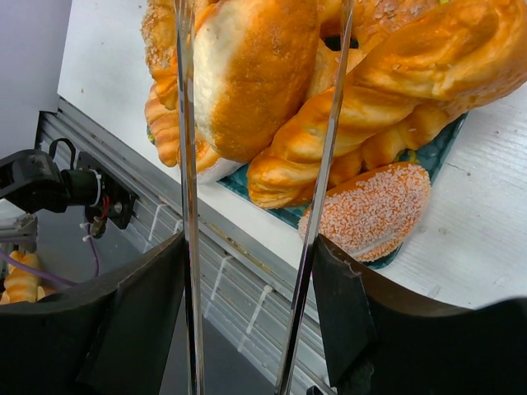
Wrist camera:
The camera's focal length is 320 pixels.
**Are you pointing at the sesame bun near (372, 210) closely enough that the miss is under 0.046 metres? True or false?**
false

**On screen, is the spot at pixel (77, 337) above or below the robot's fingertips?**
below

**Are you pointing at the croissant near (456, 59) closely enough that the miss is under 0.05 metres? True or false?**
false

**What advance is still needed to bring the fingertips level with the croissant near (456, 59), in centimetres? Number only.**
6.9

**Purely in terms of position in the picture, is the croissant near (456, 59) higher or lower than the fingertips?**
higher

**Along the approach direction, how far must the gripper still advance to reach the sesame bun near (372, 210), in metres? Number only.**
0.060

